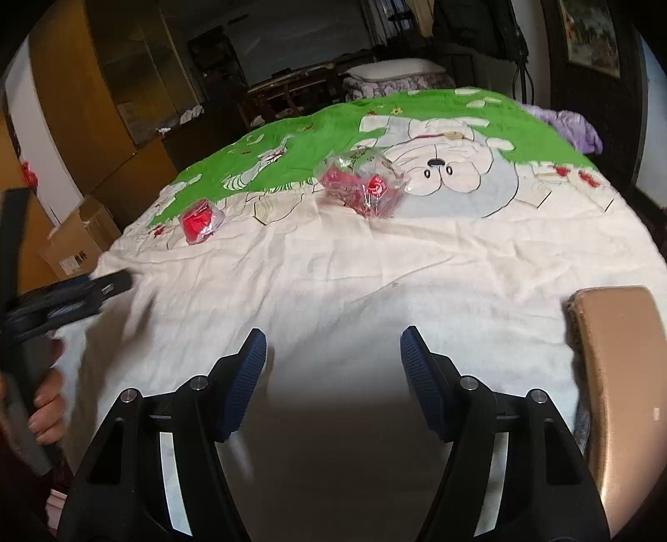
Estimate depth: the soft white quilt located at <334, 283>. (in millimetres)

It's roughly 162 mm from the lens.

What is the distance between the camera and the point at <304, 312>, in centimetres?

15.2 cm, roughly.

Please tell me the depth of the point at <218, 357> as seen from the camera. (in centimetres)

Depth: 14.5 cm.

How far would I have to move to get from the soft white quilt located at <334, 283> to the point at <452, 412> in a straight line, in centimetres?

It's about 11.2 cm.

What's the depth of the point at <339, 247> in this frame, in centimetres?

I'd say 18.5 cm.

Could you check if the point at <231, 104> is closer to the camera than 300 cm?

Yes

